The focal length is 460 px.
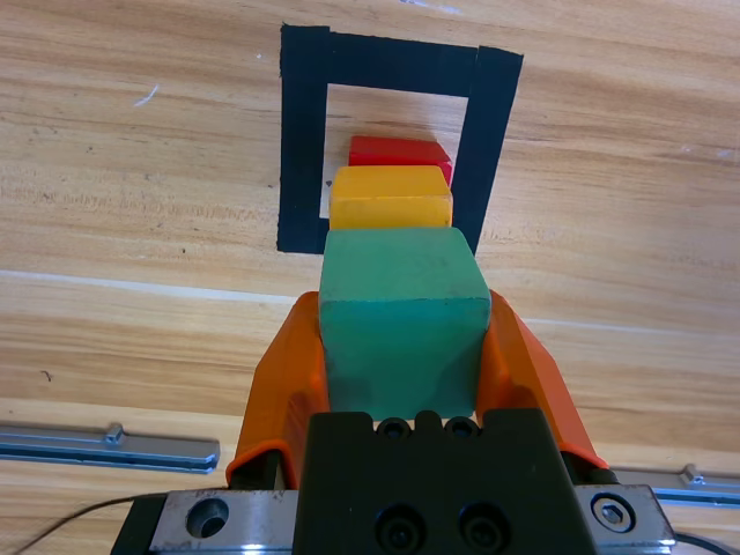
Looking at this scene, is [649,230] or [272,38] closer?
[272,38]

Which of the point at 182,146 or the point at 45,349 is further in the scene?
the point at 45,349

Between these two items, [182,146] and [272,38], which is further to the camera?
[182,146]

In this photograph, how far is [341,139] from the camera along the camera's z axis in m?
0.21

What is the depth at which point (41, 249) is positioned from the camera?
23.3 cm

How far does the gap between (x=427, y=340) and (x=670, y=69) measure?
177 mm

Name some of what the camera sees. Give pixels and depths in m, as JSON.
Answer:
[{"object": "red cube", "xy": [398, 153], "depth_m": 0.186}, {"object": "green cube", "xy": [398, 318], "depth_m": 0.111}, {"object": "rectangular block", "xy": [391, 199], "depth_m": 0.137}, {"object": "metal rail", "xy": [104, 446], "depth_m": 0.284}]

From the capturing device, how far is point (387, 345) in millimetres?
115

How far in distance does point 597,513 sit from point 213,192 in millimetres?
202

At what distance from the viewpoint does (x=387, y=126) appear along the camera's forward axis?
0.21 metres

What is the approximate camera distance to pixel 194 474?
31.3cm

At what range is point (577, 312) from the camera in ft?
0.83

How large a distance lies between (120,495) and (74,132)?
0.838 feet

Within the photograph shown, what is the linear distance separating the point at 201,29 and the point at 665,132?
0.21 metres

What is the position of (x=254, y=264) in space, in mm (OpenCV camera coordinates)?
(-60, -9, 239)

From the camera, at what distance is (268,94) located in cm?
19.9

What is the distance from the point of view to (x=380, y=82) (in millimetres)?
197

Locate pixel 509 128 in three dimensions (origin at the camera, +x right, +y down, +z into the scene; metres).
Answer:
(0.064, -0.069, 0.207)
